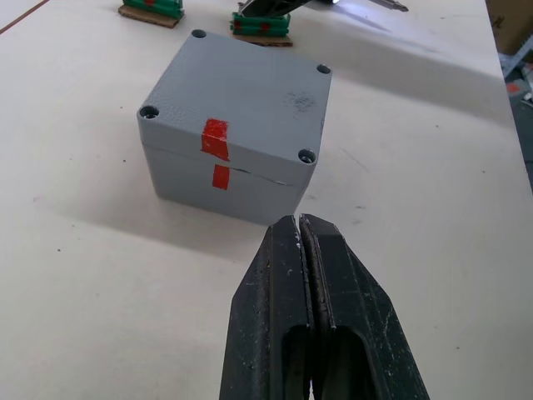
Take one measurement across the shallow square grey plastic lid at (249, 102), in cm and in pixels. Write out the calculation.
Physical size: about 7.4 cm
Edge pixels: (160, 80), (323, 120)
Apparent size = sqrt((323 - 160)^2 + (120 - 80)^2) = 168 px
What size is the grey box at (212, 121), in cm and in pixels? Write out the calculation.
Physical size: about 7.4 cm
Edge pixels: (143, 103), (319, 149)
Apparent size = sqrt((319 - 143)^2 + (149 - 103)^2) = 182 px
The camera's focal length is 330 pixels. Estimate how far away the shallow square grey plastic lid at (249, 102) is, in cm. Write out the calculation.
Distance from the camera = focal length * physical size / apparent size = 330 * 7.4 / 168 = 14.5 cm
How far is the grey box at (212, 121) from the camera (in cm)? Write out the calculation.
Distance from the camera = focal length * physical size / apparent size = 330 * 7.4 / 182 = 13.4 cm
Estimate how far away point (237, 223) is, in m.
0.172
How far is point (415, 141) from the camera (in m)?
0.233
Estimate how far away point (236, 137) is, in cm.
13.2
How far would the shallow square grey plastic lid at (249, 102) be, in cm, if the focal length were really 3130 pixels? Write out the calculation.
Distance from the camera = focal length * physical size / apparent size = 3130 * 7.4 / 168 = 137.9 cm
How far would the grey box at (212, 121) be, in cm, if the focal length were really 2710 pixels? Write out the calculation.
Distance from the camera = focal length * physical size / apparent size = 2710 * 7.4 / 182 = 110.2 cm
